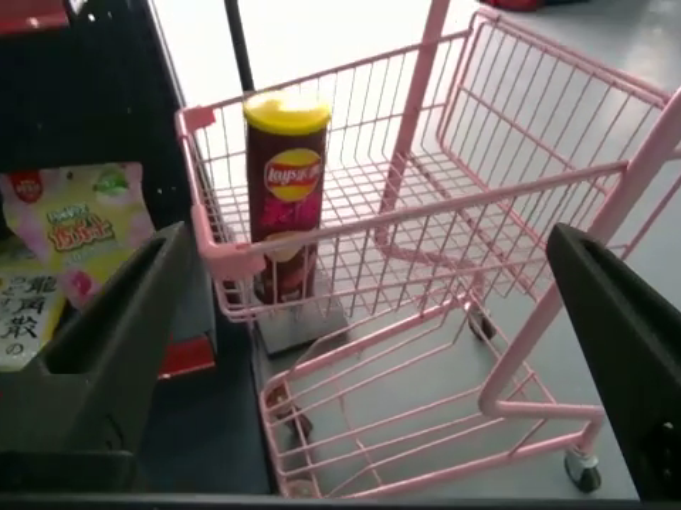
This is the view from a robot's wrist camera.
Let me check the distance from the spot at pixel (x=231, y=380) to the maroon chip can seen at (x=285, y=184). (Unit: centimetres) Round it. Straight line: 69 cm.
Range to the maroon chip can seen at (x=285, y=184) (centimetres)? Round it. I'd say 38 cm.
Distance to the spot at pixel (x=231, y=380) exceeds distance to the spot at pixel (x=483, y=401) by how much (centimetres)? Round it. Around 31 cm, I think.
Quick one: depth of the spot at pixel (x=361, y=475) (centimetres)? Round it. Roughly 99 cm from the viewpoint.
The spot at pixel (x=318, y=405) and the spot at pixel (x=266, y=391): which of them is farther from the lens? I think the spot at pixel (x=318, y=405).
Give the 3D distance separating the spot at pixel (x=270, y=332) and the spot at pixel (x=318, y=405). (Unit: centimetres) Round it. Approximately 22 cm.
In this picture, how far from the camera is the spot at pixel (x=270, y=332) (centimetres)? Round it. About 117 cm from the camera.
